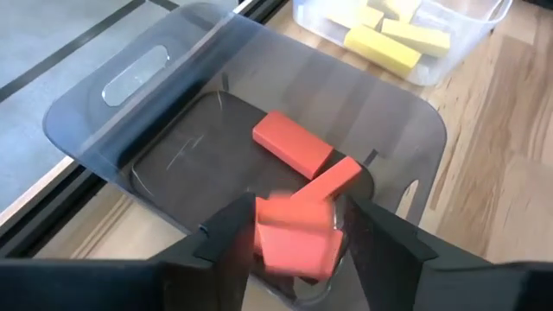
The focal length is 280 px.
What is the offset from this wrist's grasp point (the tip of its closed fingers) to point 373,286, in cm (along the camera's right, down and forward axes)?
(1.8, 1.9, -2.7)

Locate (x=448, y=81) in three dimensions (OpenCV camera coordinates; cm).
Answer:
(17.5, -7.9, 28.6)

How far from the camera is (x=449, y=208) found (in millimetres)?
220

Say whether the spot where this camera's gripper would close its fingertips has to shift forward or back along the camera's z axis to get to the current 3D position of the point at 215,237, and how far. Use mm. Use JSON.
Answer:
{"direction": "back", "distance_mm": 40}

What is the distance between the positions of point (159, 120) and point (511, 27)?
412mm

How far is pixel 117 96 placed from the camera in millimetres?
183

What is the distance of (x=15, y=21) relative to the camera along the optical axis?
59.84 inches

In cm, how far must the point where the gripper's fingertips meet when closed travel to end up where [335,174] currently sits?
8.7

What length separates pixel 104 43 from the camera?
148.5cm

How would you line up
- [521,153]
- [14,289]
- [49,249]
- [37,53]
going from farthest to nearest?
[37,53] → [521,153] → [49,249] → [14,289]

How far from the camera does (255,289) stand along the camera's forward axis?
0.607 feet

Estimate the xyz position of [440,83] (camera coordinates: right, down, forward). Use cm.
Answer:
(16.5, -7.6, 28.4)

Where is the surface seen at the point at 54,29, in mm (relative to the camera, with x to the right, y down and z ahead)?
(-1219, -699, 1509)

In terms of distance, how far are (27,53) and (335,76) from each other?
6.113ft

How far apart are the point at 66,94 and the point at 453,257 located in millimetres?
191

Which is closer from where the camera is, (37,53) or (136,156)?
(136,156)

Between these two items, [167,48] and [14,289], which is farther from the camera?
[167,48]

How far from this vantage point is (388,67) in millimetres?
284

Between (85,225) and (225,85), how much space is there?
0.158 m

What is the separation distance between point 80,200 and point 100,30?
1.729m

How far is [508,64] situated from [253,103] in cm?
28.5

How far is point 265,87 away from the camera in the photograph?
0.760ft

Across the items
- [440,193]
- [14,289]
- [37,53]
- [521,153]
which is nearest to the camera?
[14,289]

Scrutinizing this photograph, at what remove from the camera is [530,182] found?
0.236 meters

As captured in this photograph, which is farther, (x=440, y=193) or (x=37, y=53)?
(x=37, y=53)

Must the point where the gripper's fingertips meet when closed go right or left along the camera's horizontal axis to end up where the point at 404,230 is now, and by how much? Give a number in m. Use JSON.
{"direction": "right", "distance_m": 0.024}

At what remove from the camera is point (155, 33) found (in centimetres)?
18.7
